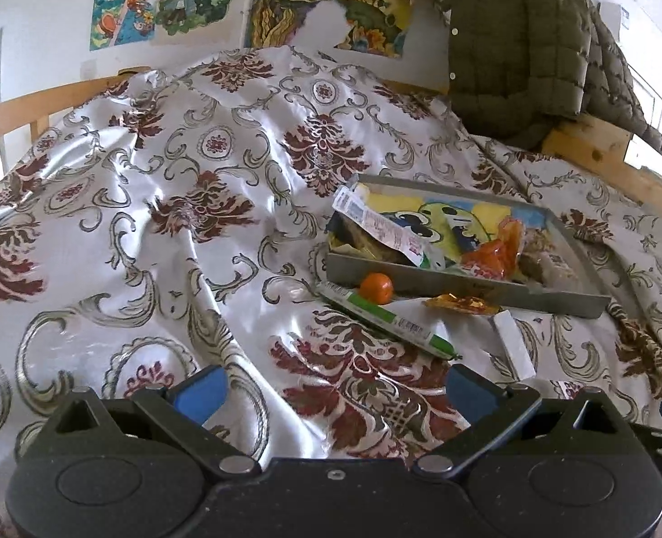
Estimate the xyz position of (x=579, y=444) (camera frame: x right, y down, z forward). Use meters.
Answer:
(0.055, 0.038, 0.052)

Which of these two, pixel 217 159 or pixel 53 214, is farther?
pixel 217 159

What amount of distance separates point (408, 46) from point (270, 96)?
704 mm

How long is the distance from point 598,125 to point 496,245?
0.53m

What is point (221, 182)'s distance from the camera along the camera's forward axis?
1.497ft

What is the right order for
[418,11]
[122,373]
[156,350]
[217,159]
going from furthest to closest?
[418,11] → [217,159] → [156,350] → [122,373]

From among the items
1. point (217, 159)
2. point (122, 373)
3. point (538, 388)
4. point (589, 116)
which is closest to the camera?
point (122, 373)

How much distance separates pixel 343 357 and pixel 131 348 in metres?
0.16

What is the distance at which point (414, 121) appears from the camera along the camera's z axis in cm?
67.0

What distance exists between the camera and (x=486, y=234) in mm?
478

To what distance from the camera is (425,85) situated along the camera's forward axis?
3.511ft

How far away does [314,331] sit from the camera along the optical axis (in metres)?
0.28

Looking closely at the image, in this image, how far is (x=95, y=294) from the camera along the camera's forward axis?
21.6 cm

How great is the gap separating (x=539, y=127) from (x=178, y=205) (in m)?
0.81

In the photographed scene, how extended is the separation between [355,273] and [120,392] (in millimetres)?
249

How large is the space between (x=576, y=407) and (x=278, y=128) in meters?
0.61

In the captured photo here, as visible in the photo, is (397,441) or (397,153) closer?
(397,441)

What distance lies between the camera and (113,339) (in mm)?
186

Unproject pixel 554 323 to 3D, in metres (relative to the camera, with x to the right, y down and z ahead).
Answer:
(0.236, 0.055, 0.299)

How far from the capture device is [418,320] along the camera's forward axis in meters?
0.30

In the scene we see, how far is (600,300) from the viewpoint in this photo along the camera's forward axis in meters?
0.31

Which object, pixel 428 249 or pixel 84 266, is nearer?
pixel 84 266

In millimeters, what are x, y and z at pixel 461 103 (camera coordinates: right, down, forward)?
(361, -470, 819)
